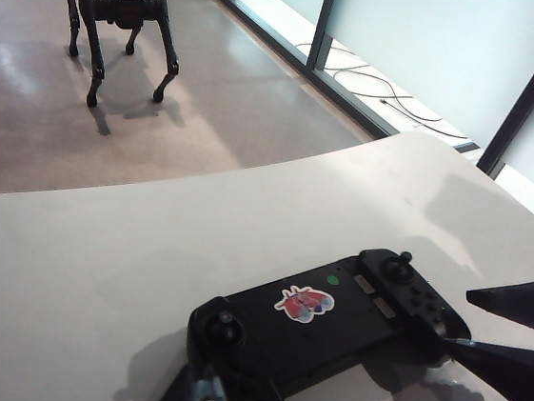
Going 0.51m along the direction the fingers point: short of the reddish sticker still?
No.
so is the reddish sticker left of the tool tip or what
No.
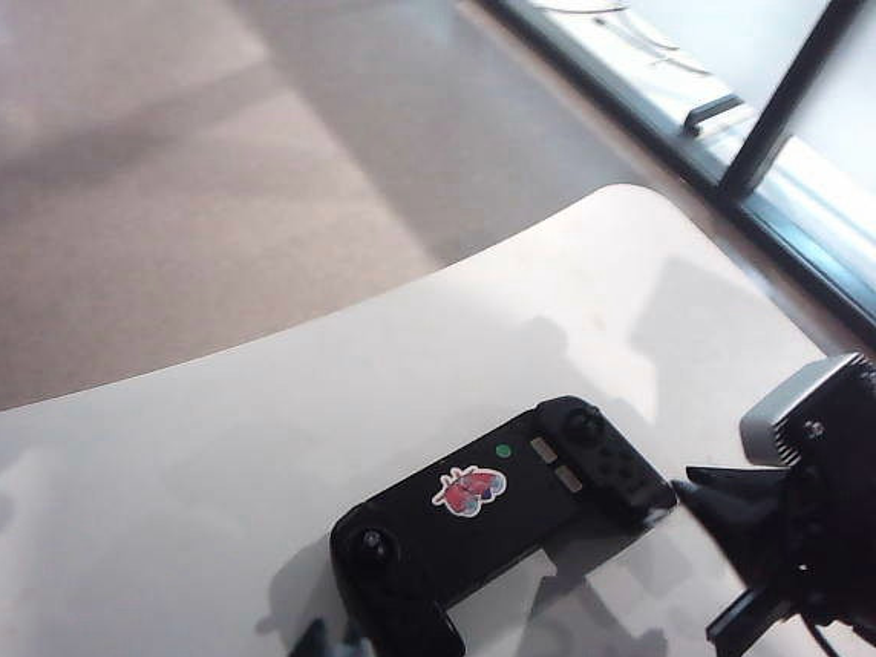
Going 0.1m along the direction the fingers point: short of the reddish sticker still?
Yes.
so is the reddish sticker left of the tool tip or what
No.
